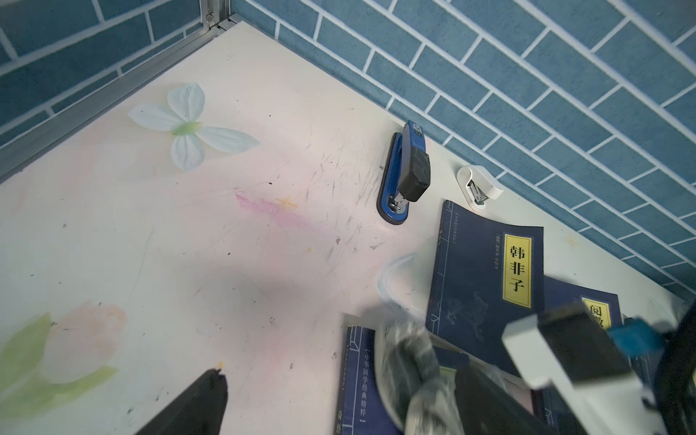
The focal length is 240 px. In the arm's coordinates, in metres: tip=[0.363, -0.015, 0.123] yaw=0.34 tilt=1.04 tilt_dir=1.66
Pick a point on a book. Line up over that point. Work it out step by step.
Book: at (487, 290)
Going straight down, the gripper lands at: (283, 376)
Gap right in the picture ≈ 0.222 m
Gap up in the picture ≈ 0.079 m
Picture right, in the arm's axes = (cos(yaw), sin(yaw)) = (cos(0.34), sin(0.34)) = (0.943, 0.333)
Picture up, in the arm's axes = (-sin(yaw), cos(yaw)) = (-0.333, 0.943)
Move = gap right × picture right + gap up × picture up = 0.222 × (0.943, 0.333) + 0.079 × (-0.333, 0.943) = (0.183, 0.148) m
Target = tip + move = (0.363, -0.015) + (0.183, 0.148) = (0.546, 0.133) m
Distance to move = √(0.183² + 0.148²) = 0.235 m
Lined up before the move (within 0.02 m)? 0.235 ≥ 0.02, so no
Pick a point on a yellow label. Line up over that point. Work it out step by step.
Yellow label: at (518, 245)
Going straight down, the gripper lands at: (283, 376)
Gap right in the picture ≈ 0.277 m
Gap up in the picture ≈ 0.135 m
Picture right, in the arm's axes = (cos(yaw), sin(yaw)) = (cos(0.34), sin(0.34)) = (0.943, 0.333)
Picture up, in the arm's axes = (-sin(yaw), cos(yaw)) = (-0.333, 0.943)
Move = gap right × picture right + gap up × picture up = 0.277 × (0.943, 0.333) + 0.135 × (-0.333, 0.943) = (0.216, 0.220) m
Target = tip + move = (0.363, -0.015) + (0.216, 0.220) = (0.579, 0.205) m
Distance to move = √(0.216² + 0.220²) = 0.308 m
Lined up before the move (within 0.02 m)? 0.308 ≥ 0.02, so no
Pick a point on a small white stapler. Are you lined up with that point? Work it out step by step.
Small white stapler: at (479, 185)
Going straight down, the gripper lands at: (283, 376)
Gap right in the picture ≈ 0.251 m
Gap up in the picture ≈ 0.225 m
Picture right, in the arm's axes = (cos(yaw), sin(yaw)) = (cos(0.34), sin(0.34)) = (0.943, 0.333)
Picture up, in the arm's axes = (-sin(yaw), cos(yaw)) = (-0.333, 0.943)
Move = gap right × picture right + gap up × picture up = 0.251 × (0.943, 0.333) + 0.225 × (-0.333, 0.943) = (0.162, 0.296) m
Target = tip + move = (0.363, -0.015) + (0.162, 0.296) = (0.525, 0.281) m
Distance to move = √(0.162² + 0.296²) = 0.337 m
Lined up (within 0.02 m)? 0.337 ≥ 0.02, so no
